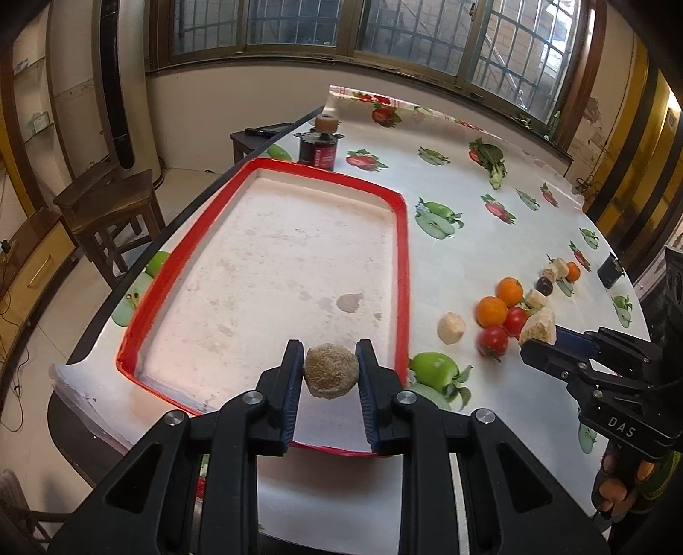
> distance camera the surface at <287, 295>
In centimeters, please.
23.3 centimeters.
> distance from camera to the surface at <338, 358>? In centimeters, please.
10.5 centimeters.
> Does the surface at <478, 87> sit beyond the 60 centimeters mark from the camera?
Yes.
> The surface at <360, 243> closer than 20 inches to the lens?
Yes.
